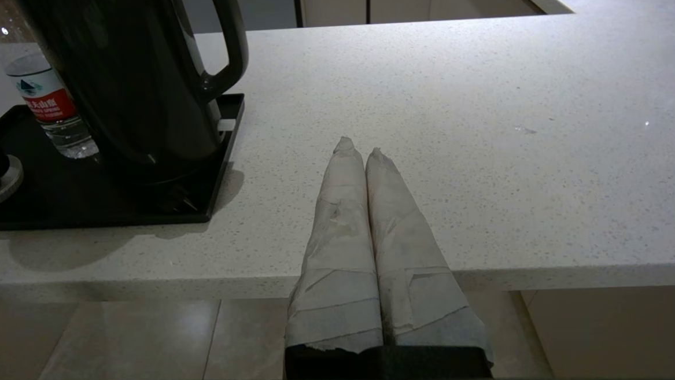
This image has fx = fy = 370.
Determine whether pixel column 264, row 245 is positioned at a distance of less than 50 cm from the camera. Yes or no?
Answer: yes
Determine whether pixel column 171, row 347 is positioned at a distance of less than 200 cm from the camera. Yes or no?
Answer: yes
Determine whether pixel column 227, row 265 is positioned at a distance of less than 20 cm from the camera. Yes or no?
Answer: no
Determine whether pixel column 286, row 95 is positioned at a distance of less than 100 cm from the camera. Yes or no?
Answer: yes
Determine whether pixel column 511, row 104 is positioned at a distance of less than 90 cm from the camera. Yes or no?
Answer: yes
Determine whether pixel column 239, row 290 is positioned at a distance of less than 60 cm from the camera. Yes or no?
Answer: yes
